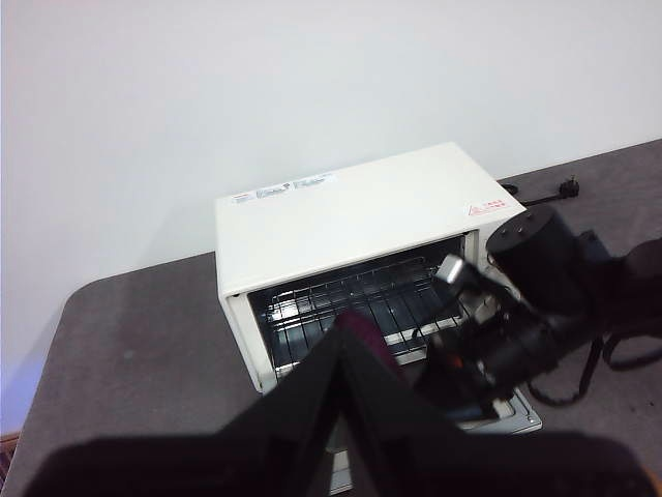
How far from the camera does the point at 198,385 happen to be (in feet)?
2.19

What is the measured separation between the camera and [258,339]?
55.2 cm

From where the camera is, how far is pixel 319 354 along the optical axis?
11.1 cm

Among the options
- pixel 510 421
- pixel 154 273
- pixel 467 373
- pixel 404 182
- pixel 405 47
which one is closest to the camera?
pixel 467 373

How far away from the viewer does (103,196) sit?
80.9cm

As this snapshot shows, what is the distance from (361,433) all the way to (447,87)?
83.6cm

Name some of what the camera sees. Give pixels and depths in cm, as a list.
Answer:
- oven (352, 212): 58.2 cm

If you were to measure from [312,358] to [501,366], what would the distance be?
31.6 cm

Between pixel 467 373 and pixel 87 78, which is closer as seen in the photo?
pixel 467 373

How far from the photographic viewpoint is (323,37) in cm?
73.9

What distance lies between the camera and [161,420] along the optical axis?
630mm

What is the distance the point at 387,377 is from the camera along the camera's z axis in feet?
0.32

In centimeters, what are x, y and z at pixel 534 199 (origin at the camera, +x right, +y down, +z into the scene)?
(37.6, -9.6, 91.0)

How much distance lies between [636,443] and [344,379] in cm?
55.7

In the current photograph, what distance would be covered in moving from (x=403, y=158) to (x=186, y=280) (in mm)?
455

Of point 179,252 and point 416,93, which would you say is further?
point 179,252

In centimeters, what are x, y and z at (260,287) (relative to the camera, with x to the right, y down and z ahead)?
(-8.5, 4.1, 50.3)

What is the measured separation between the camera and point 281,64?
749 millimetres
